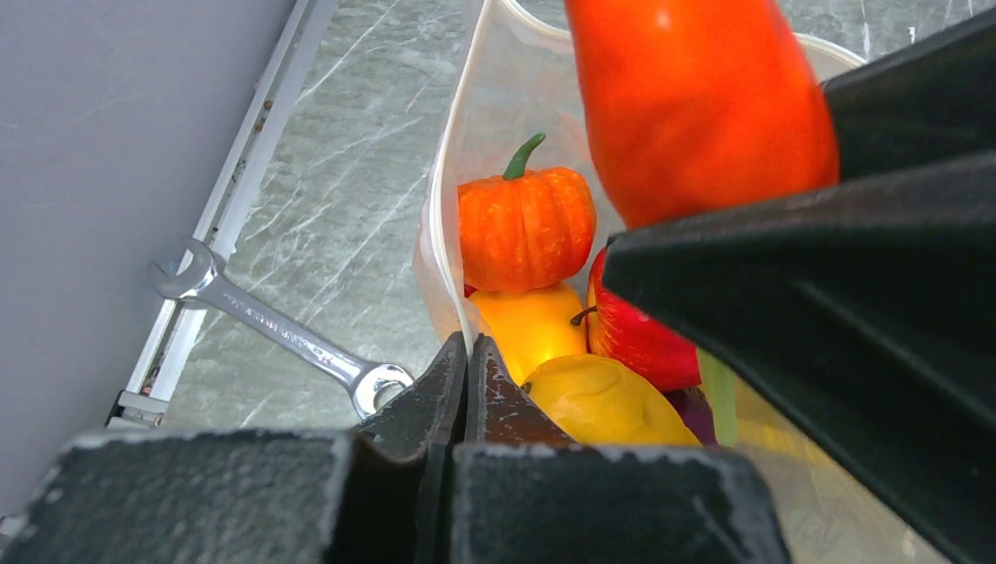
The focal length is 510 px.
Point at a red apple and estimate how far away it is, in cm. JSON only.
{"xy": [631, 337], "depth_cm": 21.6}
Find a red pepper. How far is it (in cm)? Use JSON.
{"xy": [707, 114], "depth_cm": 7.7}
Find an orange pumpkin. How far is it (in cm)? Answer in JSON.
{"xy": [527, 208], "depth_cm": 23.1}
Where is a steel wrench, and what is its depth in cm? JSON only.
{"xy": [202, 284], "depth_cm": 36.7}
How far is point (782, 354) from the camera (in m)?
0.083
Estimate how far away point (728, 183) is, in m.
0.082
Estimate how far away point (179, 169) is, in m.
0.390
